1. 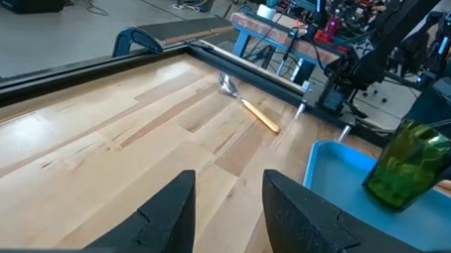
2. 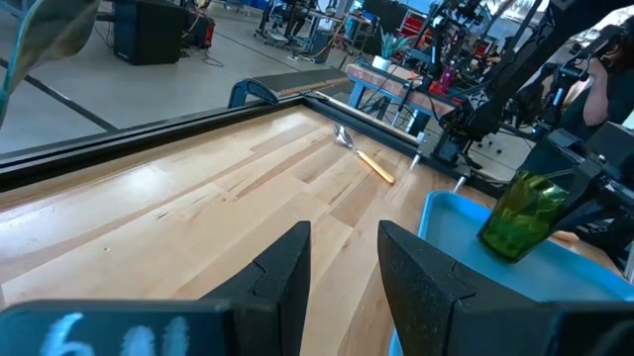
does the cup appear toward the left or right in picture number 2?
Right
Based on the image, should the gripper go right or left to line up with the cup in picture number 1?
Right
